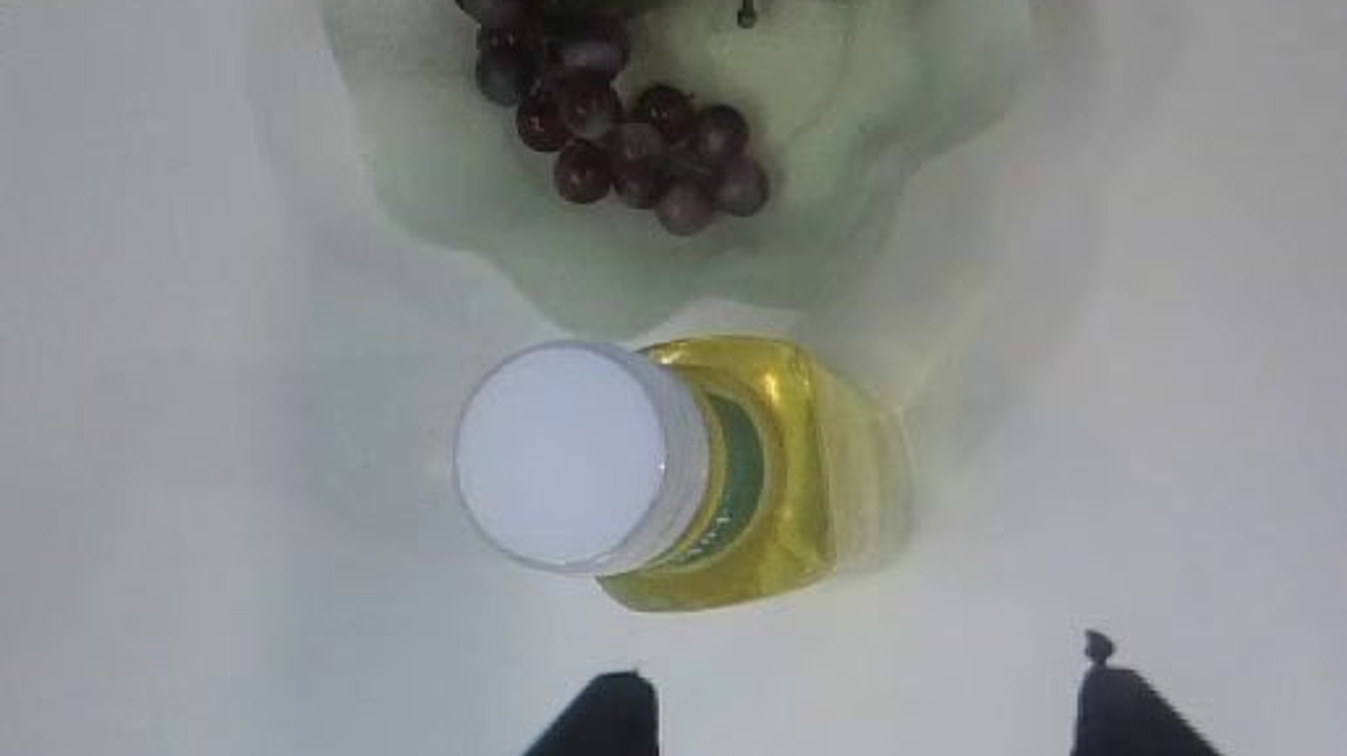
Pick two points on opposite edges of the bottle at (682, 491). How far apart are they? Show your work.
True size: about 5.9 cm
Edges: (677, 341), (687, 608)
Size in the image = sqrt((687 - 677)^2 + (608 - 341)^2) = 267 px
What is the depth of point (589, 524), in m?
0.22
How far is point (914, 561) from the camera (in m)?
0.41
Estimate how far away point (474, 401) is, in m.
0.22
